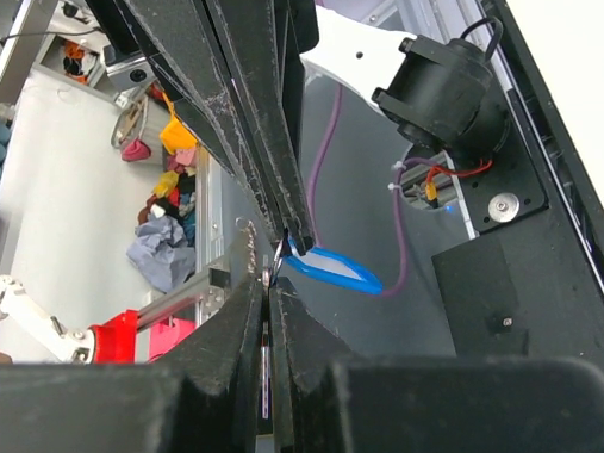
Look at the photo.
Where along the depth axis is pixel (74, 289), counting from the camera? In metres, please. Round it.
About 2.2 metres
How far into the scene is pixel (188, 287), counting from the camera? In metres, please. Round it.
About 0.8 metres
Has the key at (280, 255) got more than 0.3 metres of space between it and the camera? Yes or no?
No
Measure the straight-line distance from pixel (160, 110) to the key at (280, 255). In metres, please. Round it.
About 2.7 metres
Need the camera-distance difference: pixel (66, 308) minus pixel (232, 262). In metres, please. Round it.
About 1.3 metres
